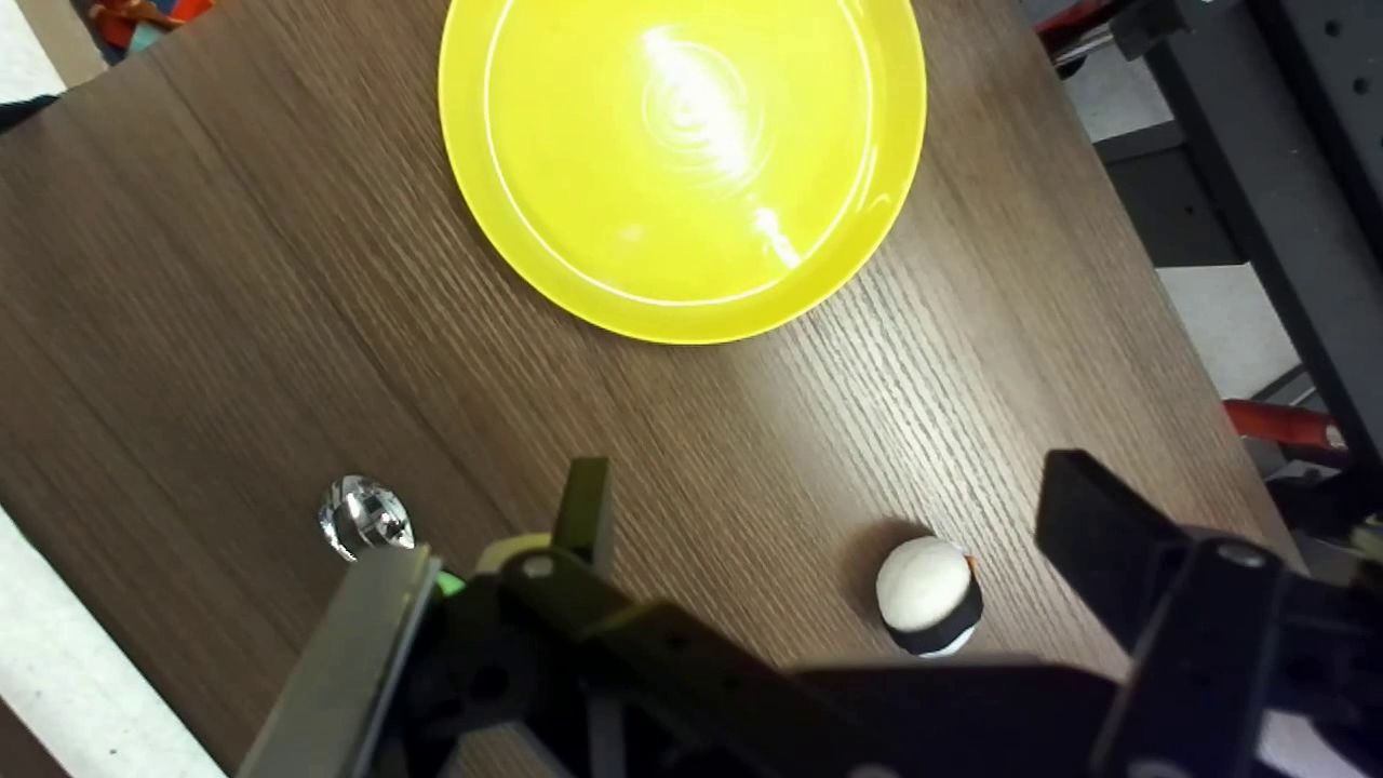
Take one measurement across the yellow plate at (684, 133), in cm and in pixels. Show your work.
Real size ~ 18.1 cm
Opposite edges: (454, 171), (914, 171)
Size in the image = 914 - 454 = 460 px
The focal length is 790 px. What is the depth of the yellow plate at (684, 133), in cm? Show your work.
Depth = focal length * real size / size in the image = 790 * 18.1 / 460 = 31.1 cm
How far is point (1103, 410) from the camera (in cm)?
36.7
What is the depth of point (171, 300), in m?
0.304
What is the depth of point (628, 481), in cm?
33.8
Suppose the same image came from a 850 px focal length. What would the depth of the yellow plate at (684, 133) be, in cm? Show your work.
Depth = focal length * real size / size in the image = 850 * 18.1 / 460 = 33.4 cm
